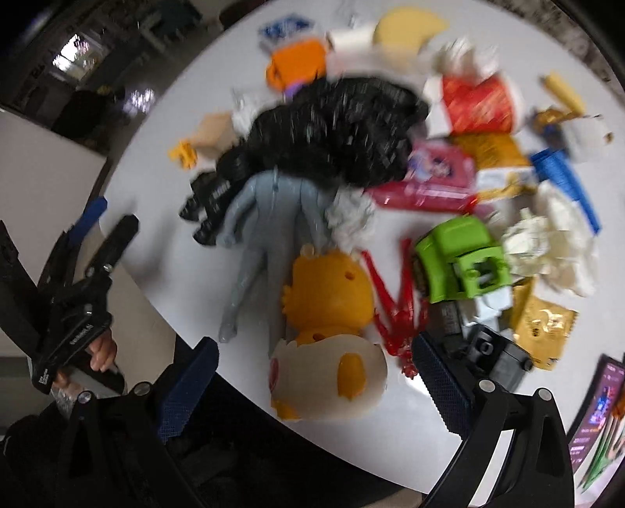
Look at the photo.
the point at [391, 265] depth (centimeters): 15.6
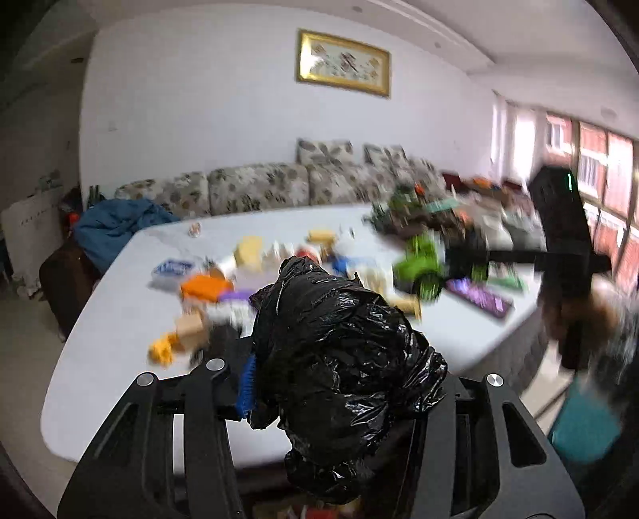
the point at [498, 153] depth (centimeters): 261.7
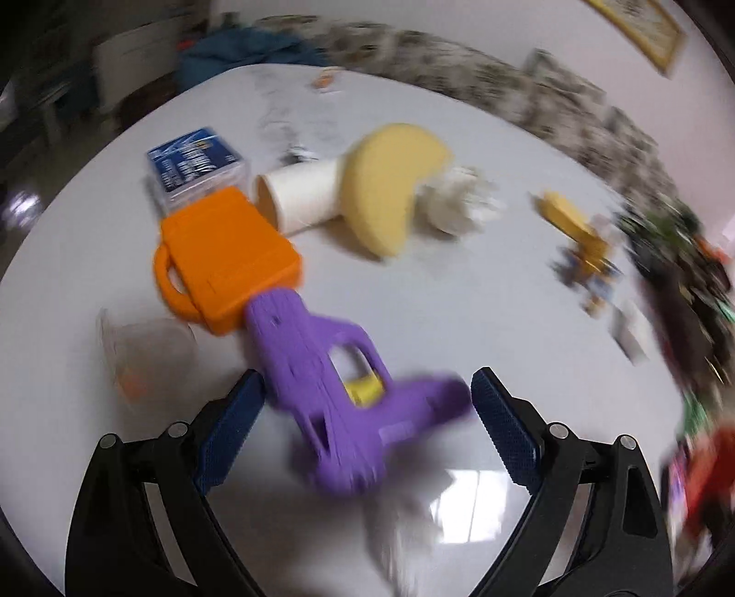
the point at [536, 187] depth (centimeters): 27.1
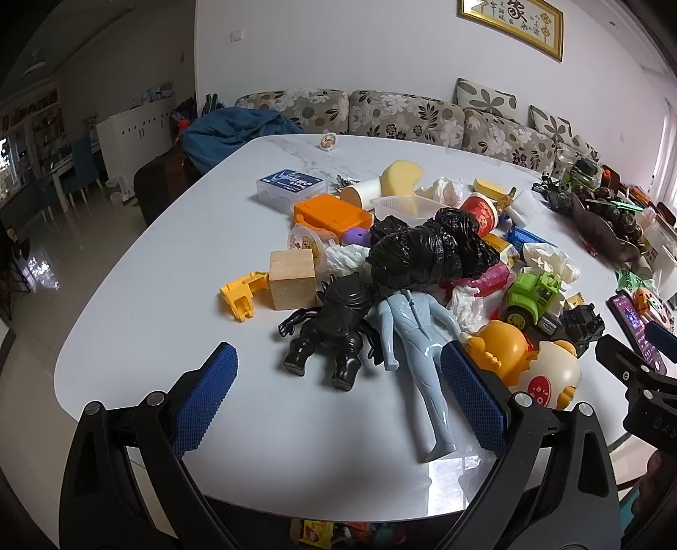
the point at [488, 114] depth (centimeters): 124.8
